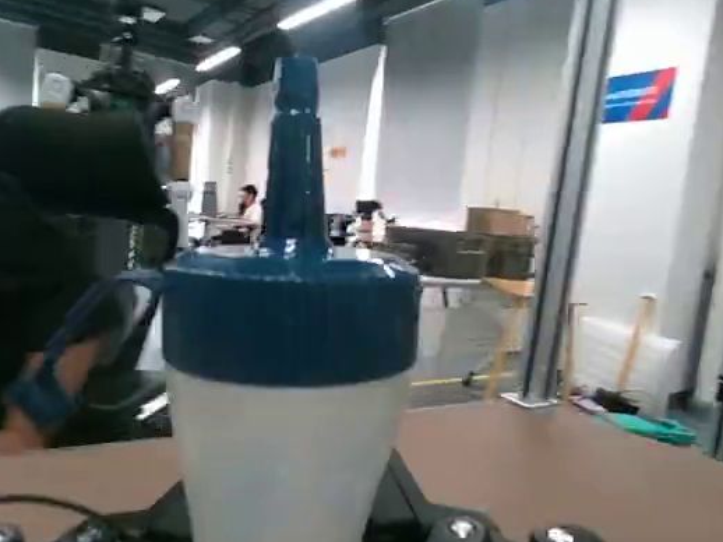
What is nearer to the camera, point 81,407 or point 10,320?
point 10,320

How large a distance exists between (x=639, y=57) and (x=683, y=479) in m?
3.592

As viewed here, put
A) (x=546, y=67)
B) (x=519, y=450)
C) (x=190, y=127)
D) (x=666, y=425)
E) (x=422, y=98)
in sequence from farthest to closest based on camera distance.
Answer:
(x=422, y=98), (x=546, y=67), (x=666, y=425), (x=190, y=127), (x=519, y=450)

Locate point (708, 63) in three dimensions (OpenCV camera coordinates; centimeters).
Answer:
(197.8, -118.4, 318.4)

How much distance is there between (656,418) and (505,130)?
8.683 ft

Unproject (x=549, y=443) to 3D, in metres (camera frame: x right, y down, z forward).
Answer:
(0.210, 0.193, 0.606)

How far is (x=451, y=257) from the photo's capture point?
269.6 centimetres

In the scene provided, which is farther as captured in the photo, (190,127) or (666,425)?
(666,425)

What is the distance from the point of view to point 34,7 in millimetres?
5966

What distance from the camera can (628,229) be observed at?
3.474 metres

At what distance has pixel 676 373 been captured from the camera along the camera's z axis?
344.2cm

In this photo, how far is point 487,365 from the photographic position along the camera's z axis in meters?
3.455

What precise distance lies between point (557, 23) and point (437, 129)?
55.30 inches

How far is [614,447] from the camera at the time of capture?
2.017 feet

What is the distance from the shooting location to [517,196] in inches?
182.34

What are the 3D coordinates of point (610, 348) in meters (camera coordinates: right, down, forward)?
(1.553, 0.486, 3.415)

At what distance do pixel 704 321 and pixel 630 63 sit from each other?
1718 mm

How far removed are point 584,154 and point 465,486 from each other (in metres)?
0.462

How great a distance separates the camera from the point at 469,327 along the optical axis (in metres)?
3.359

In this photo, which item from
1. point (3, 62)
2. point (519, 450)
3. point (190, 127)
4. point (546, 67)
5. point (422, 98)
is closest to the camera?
point (519, 450)

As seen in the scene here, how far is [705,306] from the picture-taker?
3.505 metres

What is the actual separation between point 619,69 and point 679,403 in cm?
218.5

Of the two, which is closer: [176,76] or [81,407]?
[81,407]
